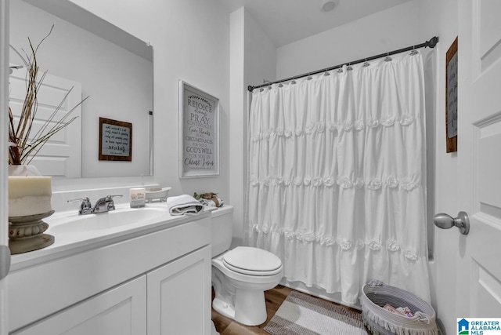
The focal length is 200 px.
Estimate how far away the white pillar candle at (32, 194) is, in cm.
57.9
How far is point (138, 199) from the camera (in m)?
1.148
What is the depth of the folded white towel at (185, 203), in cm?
101.7
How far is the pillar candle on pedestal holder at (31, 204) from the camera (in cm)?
57.4
